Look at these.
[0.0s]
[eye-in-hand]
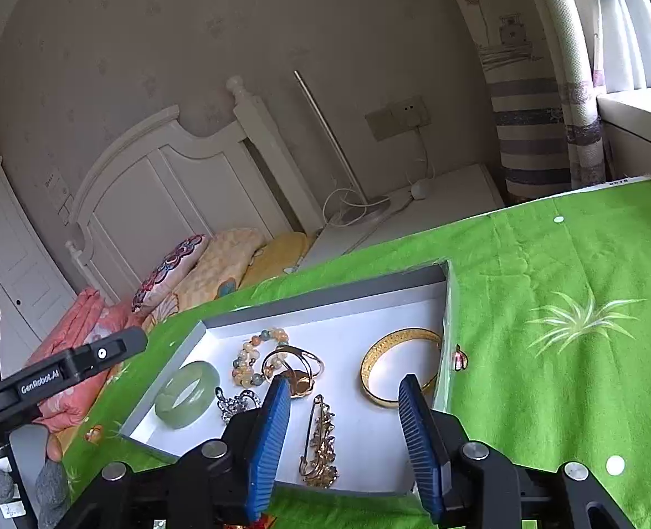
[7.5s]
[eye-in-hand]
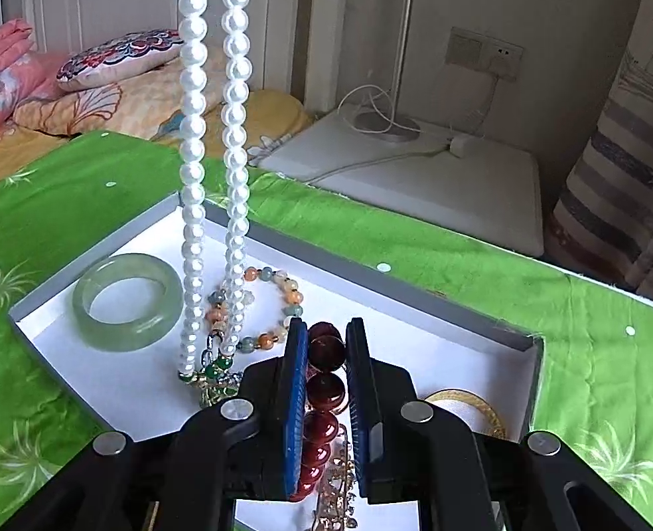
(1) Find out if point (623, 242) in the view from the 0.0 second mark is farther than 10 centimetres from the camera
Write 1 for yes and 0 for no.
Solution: 1
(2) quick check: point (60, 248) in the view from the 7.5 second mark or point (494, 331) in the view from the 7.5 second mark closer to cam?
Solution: Point (494, 331) in the view from the 7.5 second mark.
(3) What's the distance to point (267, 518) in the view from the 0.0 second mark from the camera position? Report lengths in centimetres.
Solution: 15.6 centimetres.
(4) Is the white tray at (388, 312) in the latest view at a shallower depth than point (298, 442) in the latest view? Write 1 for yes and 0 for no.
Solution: 0
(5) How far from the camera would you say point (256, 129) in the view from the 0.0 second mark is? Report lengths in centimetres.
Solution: 99.1 centimetres.
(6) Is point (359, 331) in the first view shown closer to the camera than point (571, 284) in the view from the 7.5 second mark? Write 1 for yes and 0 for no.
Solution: 1
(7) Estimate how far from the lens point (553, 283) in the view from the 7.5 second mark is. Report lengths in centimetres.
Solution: 31.1 centimetres.
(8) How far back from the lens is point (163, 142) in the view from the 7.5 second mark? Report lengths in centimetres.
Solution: 80.1 centimetres.
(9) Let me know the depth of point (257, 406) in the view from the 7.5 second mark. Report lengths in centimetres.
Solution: 7.9 centimetres.
